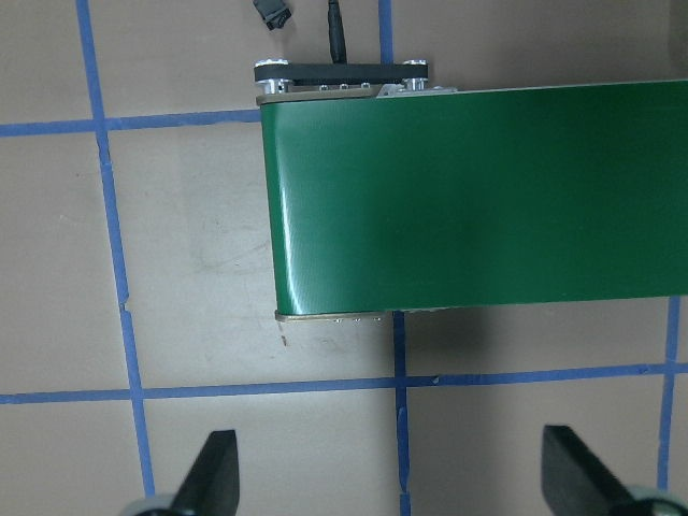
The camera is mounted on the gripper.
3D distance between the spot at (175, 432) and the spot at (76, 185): 23.7 cm
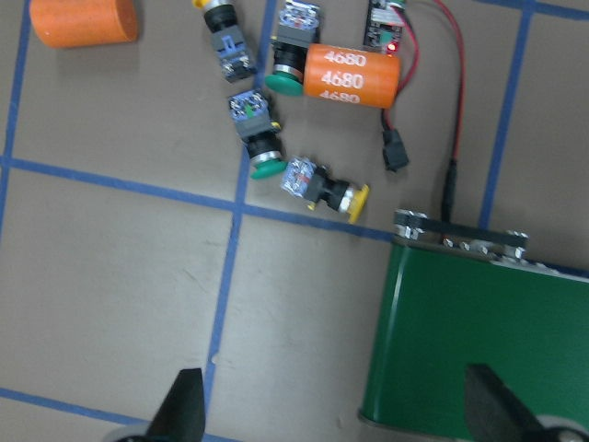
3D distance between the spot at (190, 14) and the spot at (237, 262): 24.8 cm
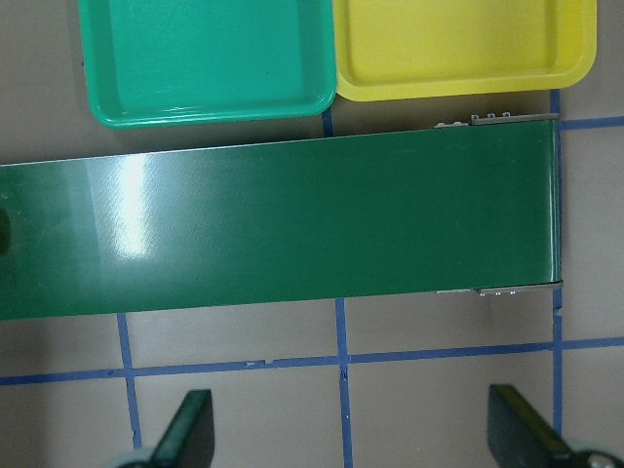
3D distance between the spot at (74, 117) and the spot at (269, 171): 23.3 cm
